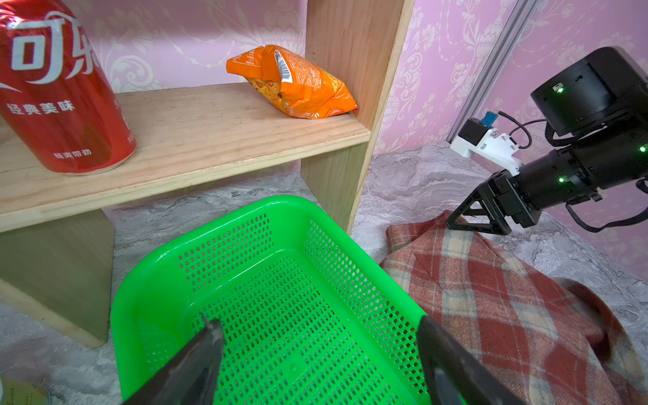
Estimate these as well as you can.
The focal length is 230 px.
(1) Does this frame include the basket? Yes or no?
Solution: Yes.
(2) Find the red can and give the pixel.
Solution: (59, 87)
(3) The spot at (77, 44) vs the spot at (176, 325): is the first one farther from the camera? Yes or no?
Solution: No.
